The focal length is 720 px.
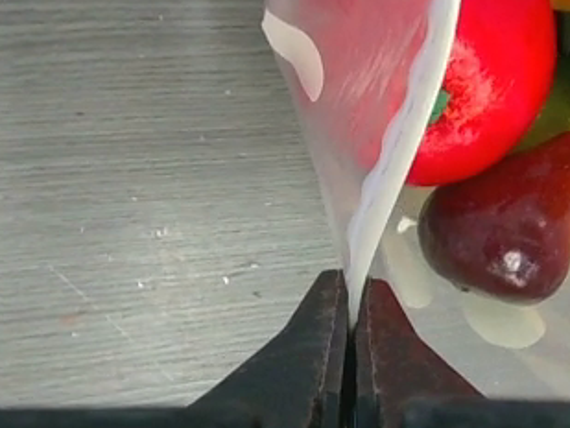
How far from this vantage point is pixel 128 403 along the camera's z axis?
31.2cm

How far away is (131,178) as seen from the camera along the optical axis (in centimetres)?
29.3

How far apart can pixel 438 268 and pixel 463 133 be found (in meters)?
0.06

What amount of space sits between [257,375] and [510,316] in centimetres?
27.6

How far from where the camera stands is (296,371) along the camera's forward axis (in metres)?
0.09

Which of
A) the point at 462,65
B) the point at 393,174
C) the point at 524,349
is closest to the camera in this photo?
the point at 393,174

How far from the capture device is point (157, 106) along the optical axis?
0.29 metres

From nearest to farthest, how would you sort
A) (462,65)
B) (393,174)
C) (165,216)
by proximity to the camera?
1. (393,174)
2. (462,65)
3. (165,216)

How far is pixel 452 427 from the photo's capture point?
0.03m

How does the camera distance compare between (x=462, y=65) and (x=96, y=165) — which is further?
(x=96, y=165)

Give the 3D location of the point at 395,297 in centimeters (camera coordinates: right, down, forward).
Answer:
(2.0, 1.5, 12.6)

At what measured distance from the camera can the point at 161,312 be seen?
30.7cm

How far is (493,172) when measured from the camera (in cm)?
22.3

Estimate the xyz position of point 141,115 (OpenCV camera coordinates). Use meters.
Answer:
(-0.055, -0.039, 0.289)

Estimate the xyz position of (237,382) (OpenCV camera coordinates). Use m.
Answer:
(-0.006, 0.020, 0.089)

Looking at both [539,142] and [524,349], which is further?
[524,349]

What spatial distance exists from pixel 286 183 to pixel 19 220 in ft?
0.34

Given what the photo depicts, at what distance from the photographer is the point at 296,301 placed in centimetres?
31.8

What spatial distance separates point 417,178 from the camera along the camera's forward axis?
209mm

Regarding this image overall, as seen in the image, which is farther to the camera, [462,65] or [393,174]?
[462,65]

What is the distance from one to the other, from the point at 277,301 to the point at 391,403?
23.5 cm

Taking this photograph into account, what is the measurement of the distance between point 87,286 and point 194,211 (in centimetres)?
5.2

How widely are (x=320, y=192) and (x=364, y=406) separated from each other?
230 mm
